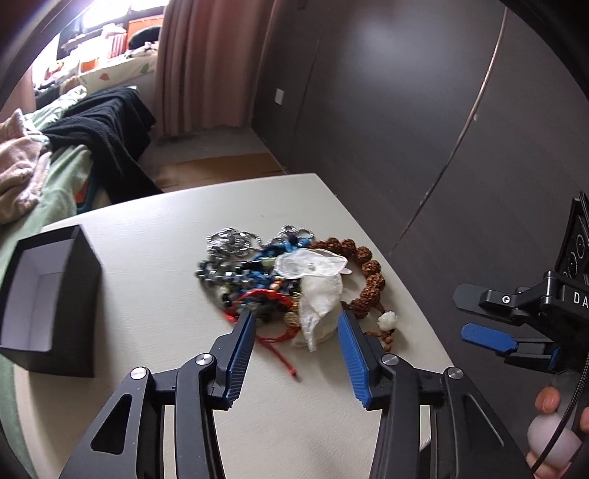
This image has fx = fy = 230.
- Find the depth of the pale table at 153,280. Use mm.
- Roughly 172 mm.
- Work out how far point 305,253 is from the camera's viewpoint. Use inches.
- Roughly 7.5 in.
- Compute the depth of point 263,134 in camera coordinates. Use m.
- Roughly 1.351 m.
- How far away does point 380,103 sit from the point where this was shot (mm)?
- Roughly 552 mm.
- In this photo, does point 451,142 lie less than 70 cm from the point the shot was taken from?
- Yes.
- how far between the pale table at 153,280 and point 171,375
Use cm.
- Roughly 13.3 cm.
